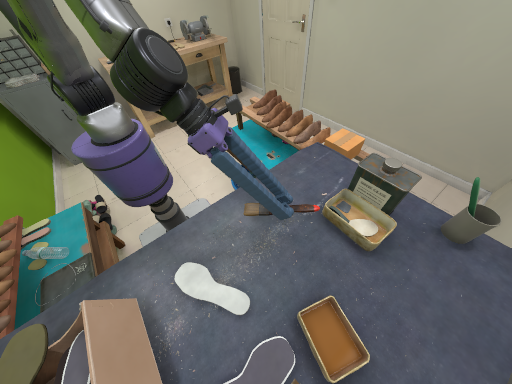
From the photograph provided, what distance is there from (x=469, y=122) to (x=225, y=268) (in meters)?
2.125

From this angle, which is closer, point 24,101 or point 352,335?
point 352,335

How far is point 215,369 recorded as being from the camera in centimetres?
44.1

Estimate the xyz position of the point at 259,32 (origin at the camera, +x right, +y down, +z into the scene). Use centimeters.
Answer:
(4.9, -224.4, 266.9)

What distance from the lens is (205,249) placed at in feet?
2.071

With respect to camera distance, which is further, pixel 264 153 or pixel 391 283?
pixel 264 153

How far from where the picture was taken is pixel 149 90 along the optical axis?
28.1 centimetres

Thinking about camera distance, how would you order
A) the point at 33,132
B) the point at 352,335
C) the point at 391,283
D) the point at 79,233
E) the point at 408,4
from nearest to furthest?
the point at 352,335 < the point at 391,283 < the point at 79,233 < the point at 408,4 < the point at 33,132

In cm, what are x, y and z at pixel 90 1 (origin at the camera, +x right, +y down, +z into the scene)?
(-20.7, -23.8, 23.7)

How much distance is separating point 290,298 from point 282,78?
9.815 feet

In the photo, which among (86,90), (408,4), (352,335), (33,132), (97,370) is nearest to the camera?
(97,370)

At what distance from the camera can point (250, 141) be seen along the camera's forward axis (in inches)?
62.32

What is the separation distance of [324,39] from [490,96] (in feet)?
4.899

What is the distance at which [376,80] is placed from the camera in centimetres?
183.6

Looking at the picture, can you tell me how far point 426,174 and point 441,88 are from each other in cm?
78.8

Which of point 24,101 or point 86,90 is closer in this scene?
point 86,90

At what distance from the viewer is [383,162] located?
1.939 ft

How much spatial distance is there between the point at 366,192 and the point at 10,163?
8.893 ft

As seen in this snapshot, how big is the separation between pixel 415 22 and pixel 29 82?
3445 millimetres

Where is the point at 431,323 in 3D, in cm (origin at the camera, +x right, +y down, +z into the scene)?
(42.9, 32.1, 46.4)

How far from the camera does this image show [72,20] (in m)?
2.047

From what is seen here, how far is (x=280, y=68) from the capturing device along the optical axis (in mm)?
2705

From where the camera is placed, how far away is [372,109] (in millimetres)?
2002
